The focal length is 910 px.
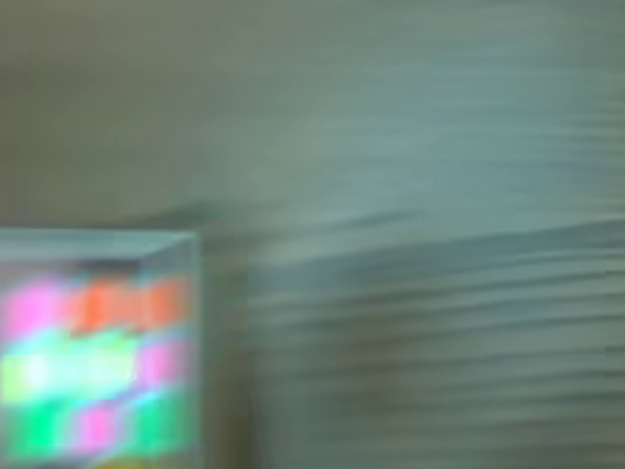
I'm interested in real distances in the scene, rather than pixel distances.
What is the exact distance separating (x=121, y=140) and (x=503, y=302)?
15.7 centimetres

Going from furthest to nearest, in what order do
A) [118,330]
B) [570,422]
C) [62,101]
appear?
1. [62,101]
2. [570,422]
3. [118,330]

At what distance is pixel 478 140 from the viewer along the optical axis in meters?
0.344

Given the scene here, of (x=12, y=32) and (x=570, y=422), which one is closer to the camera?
(x=570, y=422)

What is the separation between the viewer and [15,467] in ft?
1.155

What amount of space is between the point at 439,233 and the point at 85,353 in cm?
13.5

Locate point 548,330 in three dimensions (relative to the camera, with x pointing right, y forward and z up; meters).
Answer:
(0.090, 0.337, -0.037)

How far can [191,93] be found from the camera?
0.355 m

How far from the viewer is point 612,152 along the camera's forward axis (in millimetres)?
339

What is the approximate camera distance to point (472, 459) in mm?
337

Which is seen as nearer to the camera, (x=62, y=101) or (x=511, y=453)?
(x=511, y=453)

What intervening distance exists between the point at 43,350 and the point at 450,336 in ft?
0.473

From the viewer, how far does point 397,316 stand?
343 mm

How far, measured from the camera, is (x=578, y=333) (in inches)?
13.22

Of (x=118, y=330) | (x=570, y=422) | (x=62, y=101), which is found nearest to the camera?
(x=118, y=330)

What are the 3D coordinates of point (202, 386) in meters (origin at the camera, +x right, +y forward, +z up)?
(-0.041, 0.348, -0.058)

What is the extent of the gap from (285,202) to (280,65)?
52mm

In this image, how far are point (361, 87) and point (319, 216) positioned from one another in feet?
0.167

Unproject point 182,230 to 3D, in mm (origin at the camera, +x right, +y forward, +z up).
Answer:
(-48, 352, 1)

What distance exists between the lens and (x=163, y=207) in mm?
353

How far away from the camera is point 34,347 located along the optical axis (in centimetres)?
29.7

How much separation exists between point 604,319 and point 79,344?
0.620ft
